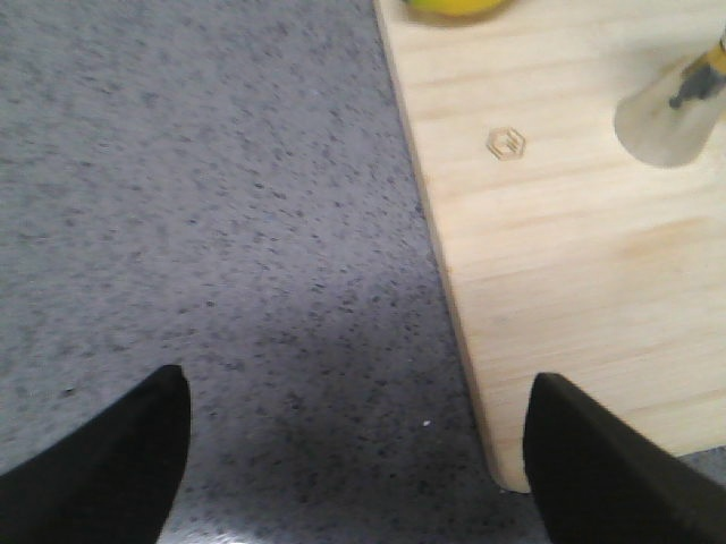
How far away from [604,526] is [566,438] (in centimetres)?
1.5

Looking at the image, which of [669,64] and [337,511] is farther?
[669,64]

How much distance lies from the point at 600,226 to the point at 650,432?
0.271 feet

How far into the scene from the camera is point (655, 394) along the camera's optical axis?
0.697 ft

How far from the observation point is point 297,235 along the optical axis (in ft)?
0.821

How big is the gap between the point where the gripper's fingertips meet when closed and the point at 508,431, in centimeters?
11.1

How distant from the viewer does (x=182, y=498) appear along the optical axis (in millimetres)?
210

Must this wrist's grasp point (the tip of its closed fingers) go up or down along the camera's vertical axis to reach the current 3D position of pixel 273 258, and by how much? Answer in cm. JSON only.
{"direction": "up", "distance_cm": 2.9}

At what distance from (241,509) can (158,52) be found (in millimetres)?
217

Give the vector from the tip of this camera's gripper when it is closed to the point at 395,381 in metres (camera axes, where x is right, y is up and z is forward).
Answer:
(0.013, -0.021, 0.112)

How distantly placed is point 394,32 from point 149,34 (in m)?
0.125

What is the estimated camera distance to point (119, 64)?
28.1cm

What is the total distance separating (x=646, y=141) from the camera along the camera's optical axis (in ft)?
0.820

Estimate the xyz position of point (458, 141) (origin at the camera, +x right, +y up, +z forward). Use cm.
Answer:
(4.2, 4.8, 25.0)

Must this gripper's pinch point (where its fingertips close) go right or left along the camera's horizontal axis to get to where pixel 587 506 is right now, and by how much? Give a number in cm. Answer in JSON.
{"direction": "right", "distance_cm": 3.6}

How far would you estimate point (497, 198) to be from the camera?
240 millimetres

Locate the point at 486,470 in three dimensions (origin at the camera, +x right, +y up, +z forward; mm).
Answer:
(47, -85, 217)

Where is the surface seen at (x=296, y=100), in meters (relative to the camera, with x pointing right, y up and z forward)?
(-0.033, 0.073, 0.276)

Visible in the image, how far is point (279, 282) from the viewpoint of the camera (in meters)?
0.242

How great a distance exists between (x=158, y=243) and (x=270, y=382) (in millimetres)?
80

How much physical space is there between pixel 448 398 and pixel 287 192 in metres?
0.115

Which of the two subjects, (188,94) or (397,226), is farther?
(188,94)

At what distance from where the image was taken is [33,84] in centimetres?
27.5

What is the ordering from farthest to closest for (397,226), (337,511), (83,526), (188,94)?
(188,94) > (397,226) > (337,511) > (83,526)

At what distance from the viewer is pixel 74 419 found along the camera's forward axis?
219 mm

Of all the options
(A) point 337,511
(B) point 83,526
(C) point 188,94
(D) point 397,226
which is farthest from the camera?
(C) point 188,94

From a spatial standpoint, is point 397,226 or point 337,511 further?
point 397,226
